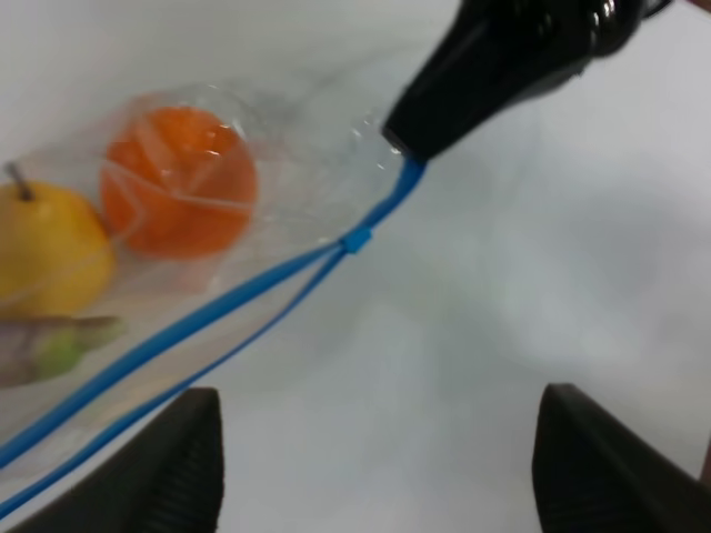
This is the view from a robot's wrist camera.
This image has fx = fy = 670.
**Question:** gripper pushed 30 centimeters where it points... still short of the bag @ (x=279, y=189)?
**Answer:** no

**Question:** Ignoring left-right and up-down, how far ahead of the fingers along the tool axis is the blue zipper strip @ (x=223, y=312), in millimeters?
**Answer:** 194

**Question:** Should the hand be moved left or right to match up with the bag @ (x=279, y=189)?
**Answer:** left

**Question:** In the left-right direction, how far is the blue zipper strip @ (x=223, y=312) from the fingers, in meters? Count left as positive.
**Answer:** 0.070

